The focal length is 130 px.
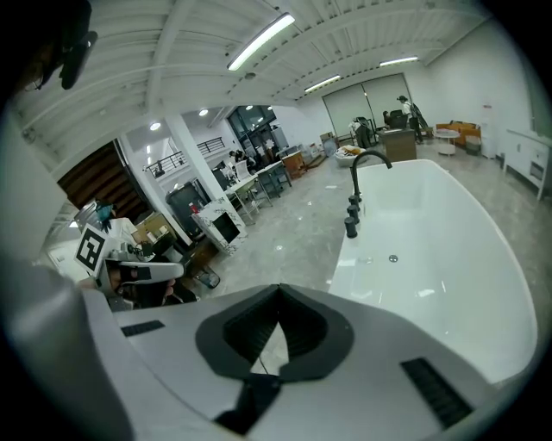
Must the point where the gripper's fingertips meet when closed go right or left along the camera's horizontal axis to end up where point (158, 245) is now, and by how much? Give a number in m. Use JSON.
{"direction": "left", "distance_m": 1.470}

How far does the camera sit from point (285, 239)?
1.680 metres

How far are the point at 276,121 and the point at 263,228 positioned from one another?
6.028 metres

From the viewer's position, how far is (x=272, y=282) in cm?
118.9

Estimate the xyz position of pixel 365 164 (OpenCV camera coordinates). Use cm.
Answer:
(201.7, -134.8, 259.5)

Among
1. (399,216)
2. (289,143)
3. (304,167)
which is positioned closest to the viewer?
(399,216)

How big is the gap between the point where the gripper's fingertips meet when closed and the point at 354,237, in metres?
0.525

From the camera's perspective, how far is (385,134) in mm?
1363

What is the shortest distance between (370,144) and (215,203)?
5180 millimetres

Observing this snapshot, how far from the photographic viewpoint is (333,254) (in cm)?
116.0

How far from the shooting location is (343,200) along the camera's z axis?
72.26 inches

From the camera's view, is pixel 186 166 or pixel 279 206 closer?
pixel 279 206

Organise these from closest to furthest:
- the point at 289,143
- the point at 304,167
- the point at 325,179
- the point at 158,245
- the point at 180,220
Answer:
the point at 158,245 < the point at 180,220 < the point at 325,179 < the point at 304,167 < the point at 289,143

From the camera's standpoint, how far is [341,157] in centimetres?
302.3

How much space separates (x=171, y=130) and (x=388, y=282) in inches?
135.42

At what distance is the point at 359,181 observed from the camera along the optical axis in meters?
1.018

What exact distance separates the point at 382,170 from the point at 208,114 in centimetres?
916.4

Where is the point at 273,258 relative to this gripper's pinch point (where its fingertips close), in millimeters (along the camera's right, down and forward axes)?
(-54, 370, 1367)

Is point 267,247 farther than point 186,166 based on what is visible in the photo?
No

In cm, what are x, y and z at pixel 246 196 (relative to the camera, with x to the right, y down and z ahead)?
(-80.9, -62.8, 312.6)

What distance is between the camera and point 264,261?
4.943 ft

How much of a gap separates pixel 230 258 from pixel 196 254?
0.648 m

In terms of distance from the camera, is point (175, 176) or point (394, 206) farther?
point (175, 176)

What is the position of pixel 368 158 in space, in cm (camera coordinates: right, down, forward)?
(230.9, -164.0, 279.0)

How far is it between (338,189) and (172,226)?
2.933m

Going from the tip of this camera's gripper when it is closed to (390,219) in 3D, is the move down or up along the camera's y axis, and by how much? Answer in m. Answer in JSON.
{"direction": "up", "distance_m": 0.082}

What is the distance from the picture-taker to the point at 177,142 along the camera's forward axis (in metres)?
1.773
